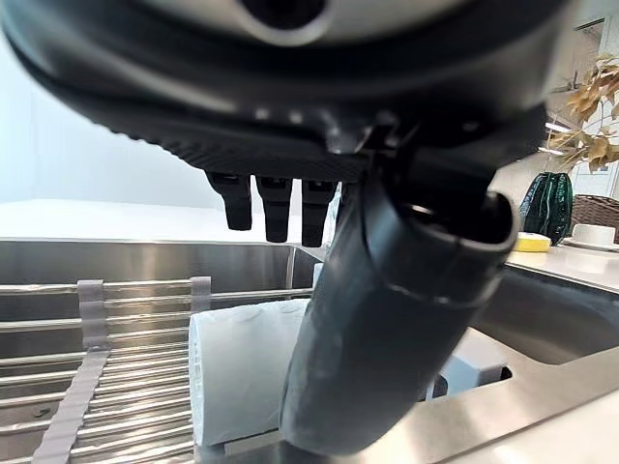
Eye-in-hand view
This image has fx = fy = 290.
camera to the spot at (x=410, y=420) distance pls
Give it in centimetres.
10.9 cm
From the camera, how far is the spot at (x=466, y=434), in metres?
0.107 m
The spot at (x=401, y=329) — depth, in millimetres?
61 mm
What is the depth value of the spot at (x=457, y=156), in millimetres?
54 mm
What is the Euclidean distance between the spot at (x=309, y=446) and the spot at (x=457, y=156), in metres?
0.084 m
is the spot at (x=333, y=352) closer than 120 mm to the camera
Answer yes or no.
Yes
